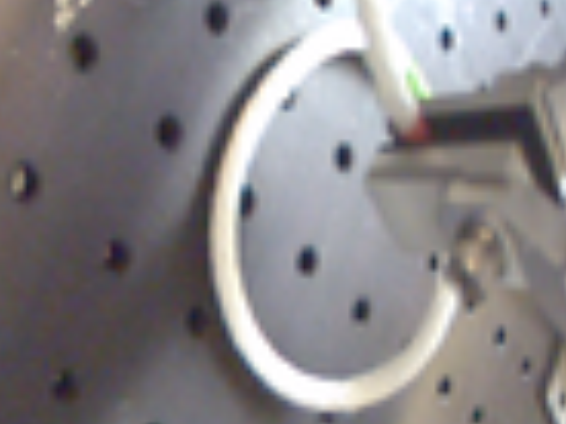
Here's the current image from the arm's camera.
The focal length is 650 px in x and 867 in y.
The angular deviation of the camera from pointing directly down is 38°.
